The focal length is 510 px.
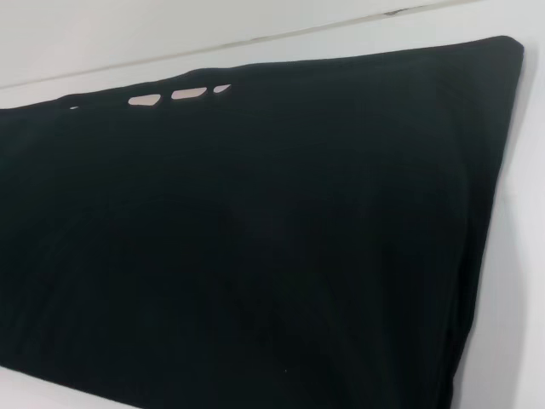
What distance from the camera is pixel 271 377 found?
0.244 meters

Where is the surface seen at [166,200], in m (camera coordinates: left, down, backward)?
(0.075, -0.004, -0.350)

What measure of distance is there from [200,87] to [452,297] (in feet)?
0.863

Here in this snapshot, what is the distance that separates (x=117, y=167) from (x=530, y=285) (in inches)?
11.71

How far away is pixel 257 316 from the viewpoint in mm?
266

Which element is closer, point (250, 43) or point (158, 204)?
point (158, 204)

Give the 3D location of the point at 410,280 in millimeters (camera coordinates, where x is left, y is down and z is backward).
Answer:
(-62, 35, -240)

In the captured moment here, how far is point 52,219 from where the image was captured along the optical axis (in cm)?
39.9

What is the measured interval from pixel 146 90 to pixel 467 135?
0.924ft

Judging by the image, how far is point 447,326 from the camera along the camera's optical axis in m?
0.226

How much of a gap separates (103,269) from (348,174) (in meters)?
0.173

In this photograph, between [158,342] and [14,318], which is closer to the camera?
[158,342]

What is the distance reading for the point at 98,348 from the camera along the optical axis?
30.5cm

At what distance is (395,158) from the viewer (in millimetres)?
280

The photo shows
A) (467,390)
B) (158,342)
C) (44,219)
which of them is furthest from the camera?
(44,219)

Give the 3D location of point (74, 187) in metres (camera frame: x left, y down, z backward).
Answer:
(0.161, -0.015, -0.411)

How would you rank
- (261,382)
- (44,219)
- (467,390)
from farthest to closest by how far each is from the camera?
(44,219) > (261,382) > (467,390)

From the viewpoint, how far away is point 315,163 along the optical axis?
30.5cm

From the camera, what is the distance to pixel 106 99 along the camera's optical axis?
46.7 centimetres

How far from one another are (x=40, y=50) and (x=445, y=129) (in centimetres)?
52.2

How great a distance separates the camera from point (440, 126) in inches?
11.04

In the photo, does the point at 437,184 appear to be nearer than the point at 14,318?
Yes
